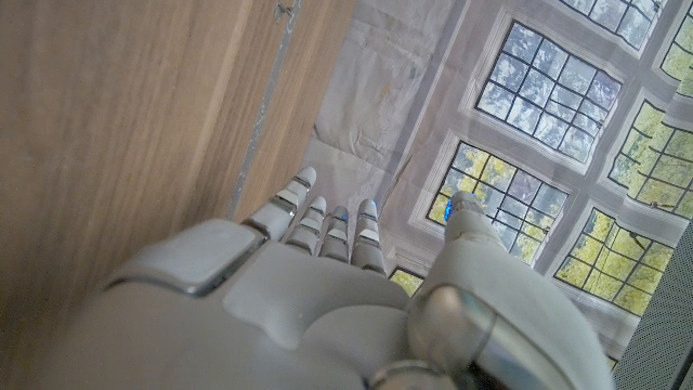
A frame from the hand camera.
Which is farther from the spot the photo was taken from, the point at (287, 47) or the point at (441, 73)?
The point at (441, 73).

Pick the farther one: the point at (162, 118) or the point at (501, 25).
The point at (501, 25).

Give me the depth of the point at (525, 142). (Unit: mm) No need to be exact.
499 millimeters.

